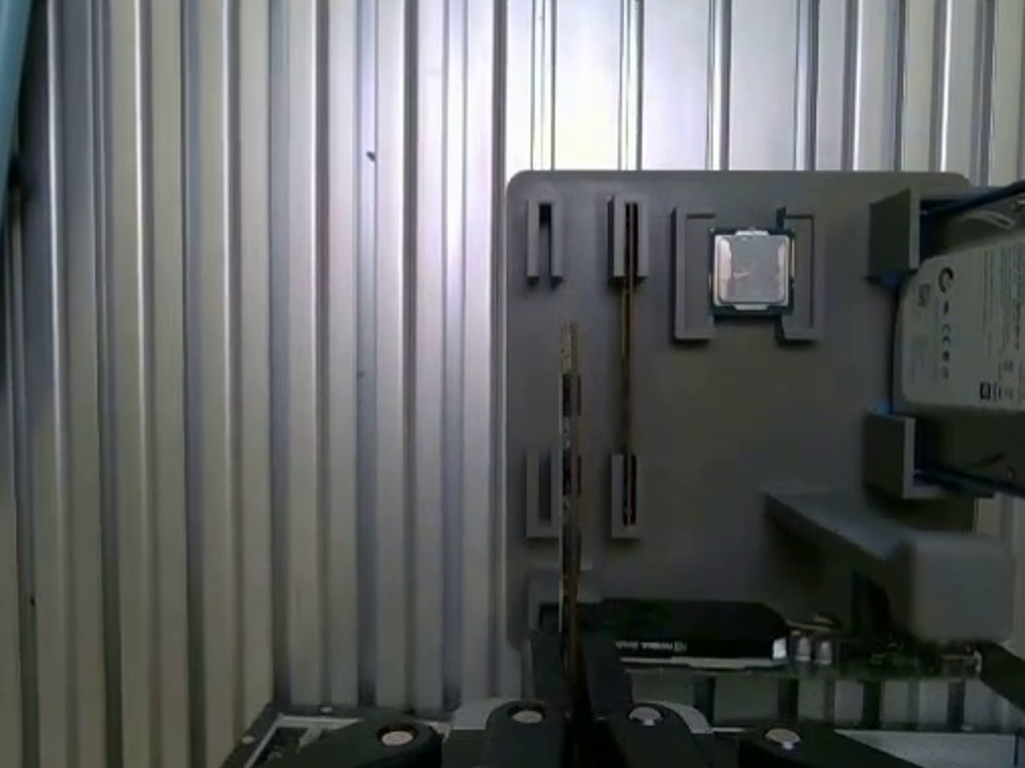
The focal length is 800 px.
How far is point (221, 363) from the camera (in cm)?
36.0
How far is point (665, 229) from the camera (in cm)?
34.8
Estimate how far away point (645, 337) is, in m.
0.353
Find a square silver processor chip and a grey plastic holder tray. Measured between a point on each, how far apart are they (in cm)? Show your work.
Square silver processor chip: pixel (750, 258), depth ≈ 33.9 cm
Grey plastic holder tray: pixel (746, 406), depth ≈ 35.5 cm
Difference in the image plane ≈ 6.3 cm
Depth difference = 35.5 - 33.9 = 1.6 cm
Straight-line distance = √(difference in the image plane² + depth difference²) = √(6.3² + 1.6²) = 6.5 cm
